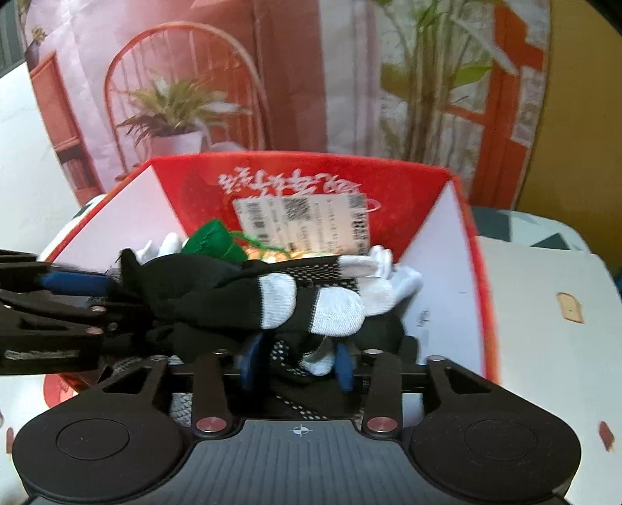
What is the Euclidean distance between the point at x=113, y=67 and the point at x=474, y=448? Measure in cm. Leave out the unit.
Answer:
80.9
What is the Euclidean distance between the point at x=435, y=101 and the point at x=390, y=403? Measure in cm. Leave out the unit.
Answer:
53.2
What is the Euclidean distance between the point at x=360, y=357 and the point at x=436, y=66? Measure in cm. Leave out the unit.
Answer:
51.3
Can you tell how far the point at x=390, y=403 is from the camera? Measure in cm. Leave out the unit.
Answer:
6.4
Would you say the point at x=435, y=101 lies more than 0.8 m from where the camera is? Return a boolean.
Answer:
false
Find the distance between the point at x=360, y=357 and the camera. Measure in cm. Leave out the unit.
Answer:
9.5
